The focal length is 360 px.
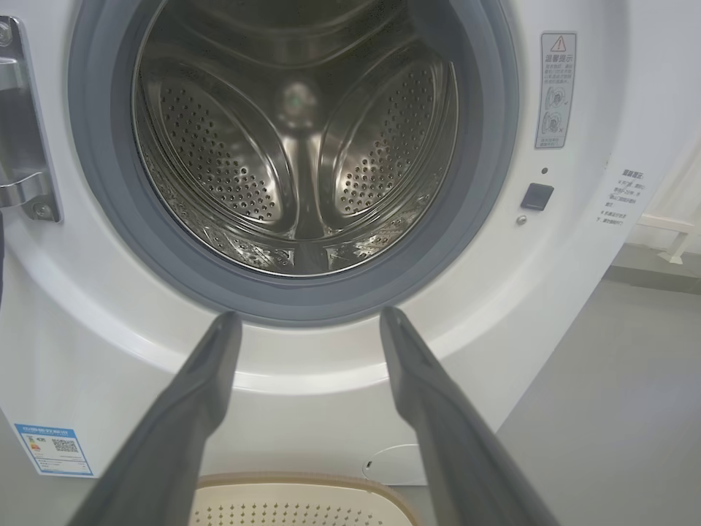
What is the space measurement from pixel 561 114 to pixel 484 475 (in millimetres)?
302

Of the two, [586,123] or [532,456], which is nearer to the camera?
[586,123]

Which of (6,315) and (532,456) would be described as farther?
(532,456)

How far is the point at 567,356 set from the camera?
918mm

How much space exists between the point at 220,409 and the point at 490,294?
0.325 metres

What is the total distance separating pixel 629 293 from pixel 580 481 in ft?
3.249

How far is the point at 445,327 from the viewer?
373mm

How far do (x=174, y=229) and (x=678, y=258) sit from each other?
1883mm

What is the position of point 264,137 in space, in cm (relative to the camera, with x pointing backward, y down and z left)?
(-58.5, -20.3, 13.9)

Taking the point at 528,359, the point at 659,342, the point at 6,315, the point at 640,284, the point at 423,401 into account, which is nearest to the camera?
the point at 423,401

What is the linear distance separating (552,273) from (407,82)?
380mm

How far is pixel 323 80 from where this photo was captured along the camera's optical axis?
550 mm

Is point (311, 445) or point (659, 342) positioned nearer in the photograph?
point (311, 445)

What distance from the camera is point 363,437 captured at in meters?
0.429

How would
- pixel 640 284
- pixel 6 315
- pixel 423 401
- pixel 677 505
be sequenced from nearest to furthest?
pixel 423 401, pixel 6 315, pixel 677 505, pixel 640 284

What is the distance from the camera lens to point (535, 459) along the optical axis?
625 mm

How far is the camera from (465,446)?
6.3cm

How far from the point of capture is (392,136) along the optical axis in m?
0.609

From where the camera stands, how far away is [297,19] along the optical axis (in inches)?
19.51

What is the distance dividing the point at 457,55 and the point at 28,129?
305 millimetres

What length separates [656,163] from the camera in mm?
295

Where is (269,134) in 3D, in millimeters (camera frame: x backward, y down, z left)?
(-583, -207, 130)

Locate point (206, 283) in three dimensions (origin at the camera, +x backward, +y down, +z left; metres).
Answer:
(-0.317, 0.020, 0.131)
